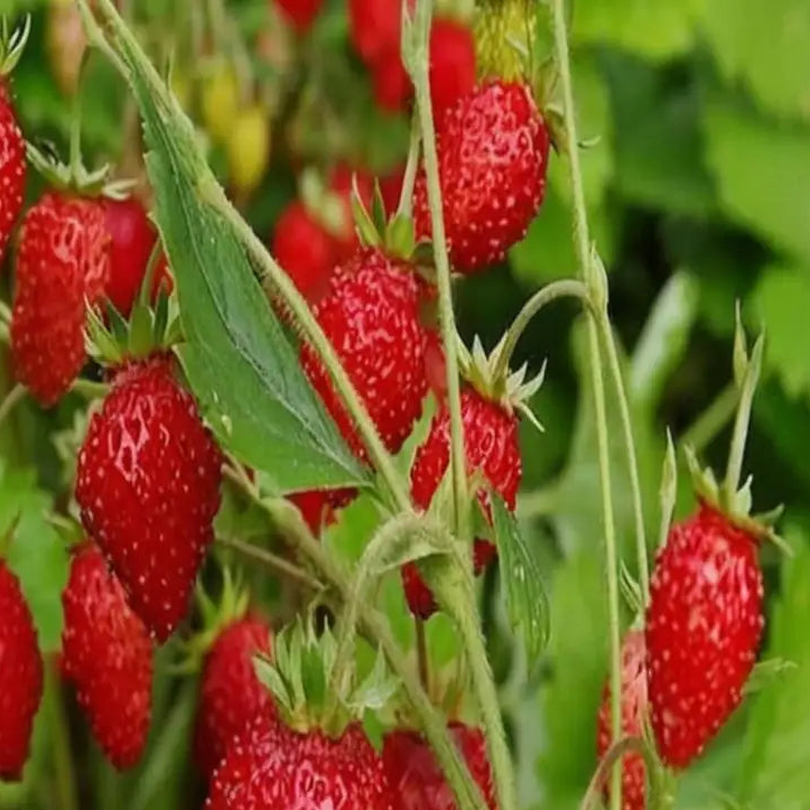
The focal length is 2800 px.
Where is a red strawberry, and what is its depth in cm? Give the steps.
Location: (151, 489)
Opposite edges: (142, 359), (160, 641)
Apparent span = √((160 - 142)² + (641 - 359)²) = 283 px
Physical span ≈ 1.8 cm
Distance from the camera = focal length · physical span / apparent span = 2800 · 1.8 / 283 = 17.8 cm
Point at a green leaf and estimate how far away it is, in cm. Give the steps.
Location: (235, 326)
Opposite edges: (131, 77), (303, 487)
Apparent span = √((303 - 131)² + (487 - 77)²) = 445 px
Physical span ≈ 2.7 cm
Distance from the camera = focal length · physical span / apparent span = 2800 · 2.7 / 445 = 17.0 cm
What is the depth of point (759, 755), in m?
0.264
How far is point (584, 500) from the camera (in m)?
0.320
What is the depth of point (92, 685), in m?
0.205
